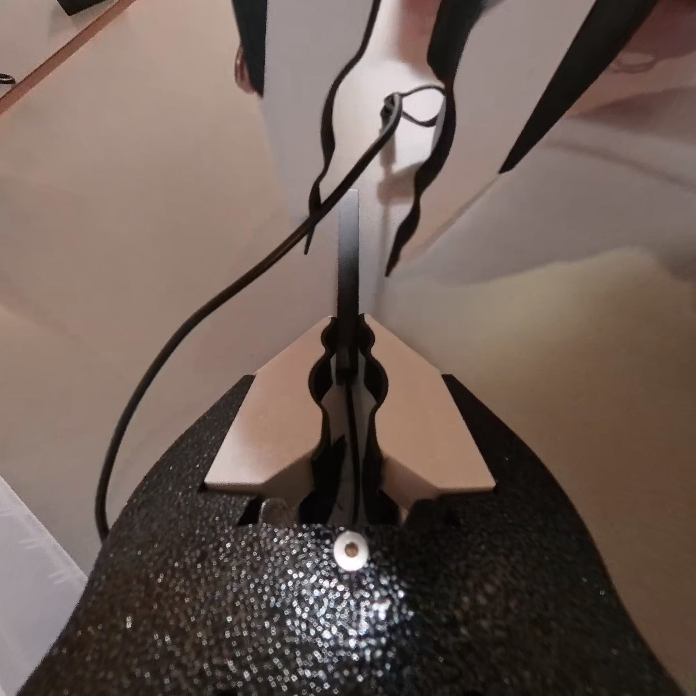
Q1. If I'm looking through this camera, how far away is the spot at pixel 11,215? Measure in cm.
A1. 22.5

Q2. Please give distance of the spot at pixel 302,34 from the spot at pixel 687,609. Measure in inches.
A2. 9.7

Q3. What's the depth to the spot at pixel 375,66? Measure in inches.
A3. 9.4

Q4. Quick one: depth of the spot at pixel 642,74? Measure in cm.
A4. 20.8

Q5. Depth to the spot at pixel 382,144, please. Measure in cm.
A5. 19.4

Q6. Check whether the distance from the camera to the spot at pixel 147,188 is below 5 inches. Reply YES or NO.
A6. NO

